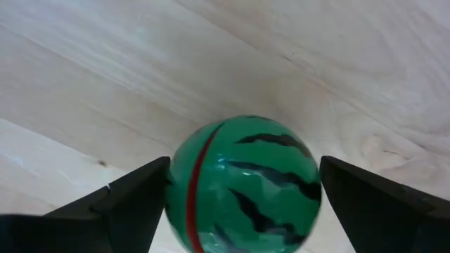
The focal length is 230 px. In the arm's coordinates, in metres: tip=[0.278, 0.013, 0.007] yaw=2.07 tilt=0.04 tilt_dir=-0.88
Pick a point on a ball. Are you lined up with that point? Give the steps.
Ball: pixel (244, 190)
Spot straight below the gripper: (247, 168)
Error right in the picture ≈ -0.003 m
Error up in the picture ≈ 0.009 m, after correcting for the viewing angle (in raw pixels, the point is below the landing spot)
Picture right, in the arm's axes = (cos(yaw), sin(yaw)) = (cos(2.07), sin(2.07)) = (-0.479, 0.878)
Picture up, in the arm's axes = (-sin(yaw), cos(yaw)) = (-0.878, -0.479)
Move = error right × picture right + error up × picture up = -0.003 × (-0.479, 0.878) + 0.009 × (-0.878, -0.479) = (-0.006, -0.007) m
Target = tip + move = (0.278, 0.013) + (-0.006, -0.007) = (0.272, 0.006) m
Distance to move = √((-0.006)² + (-0.007)²) = 0.009 m
Lined up (within 0.02 m)? 0.009 < 0.02, so yes
